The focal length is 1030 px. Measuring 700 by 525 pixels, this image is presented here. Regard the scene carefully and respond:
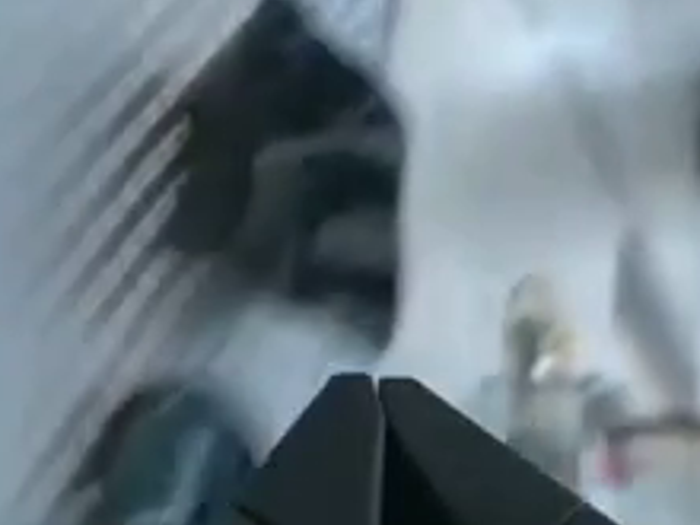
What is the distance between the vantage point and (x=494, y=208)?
10.971 ft

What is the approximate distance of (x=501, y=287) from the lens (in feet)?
10.93

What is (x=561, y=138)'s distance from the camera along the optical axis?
4.01m

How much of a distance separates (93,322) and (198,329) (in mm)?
46

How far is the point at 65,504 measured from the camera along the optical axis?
0.25 metres

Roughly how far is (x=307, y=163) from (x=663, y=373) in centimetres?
447.7

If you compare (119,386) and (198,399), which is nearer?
(119,386)

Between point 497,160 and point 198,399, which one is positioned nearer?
point 198,399

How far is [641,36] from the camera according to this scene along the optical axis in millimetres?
4837

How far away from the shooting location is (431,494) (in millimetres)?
81

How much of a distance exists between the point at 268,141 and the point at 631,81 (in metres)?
4.78

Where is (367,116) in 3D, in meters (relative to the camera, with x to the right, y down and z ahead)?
(0.005, -0.048, 0.338)

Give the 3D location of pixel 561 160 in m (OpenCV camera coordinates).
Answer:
(0.795, -0.387, 3.982)

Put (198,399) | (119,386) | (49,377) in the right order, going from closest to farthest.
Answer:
(49,377) → (119,386) → (198,399)

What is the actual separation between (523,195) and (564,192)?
1.402ft

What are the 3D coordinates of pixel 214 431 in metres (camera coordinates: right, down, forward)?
(-0.040, 0.049, 0.299)

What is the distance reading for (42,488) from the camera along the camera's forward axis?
0.793 ft

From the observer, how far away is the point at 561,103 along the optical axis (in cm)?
404.9

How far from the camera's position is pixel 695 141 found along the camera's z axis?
4.78 m

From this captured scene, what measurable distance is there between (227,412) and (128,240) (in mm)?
63

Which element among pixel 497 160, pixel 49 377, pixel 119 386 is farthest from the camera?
pixel 497 160

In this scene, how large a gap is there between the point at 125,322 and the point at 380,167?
0.11 m
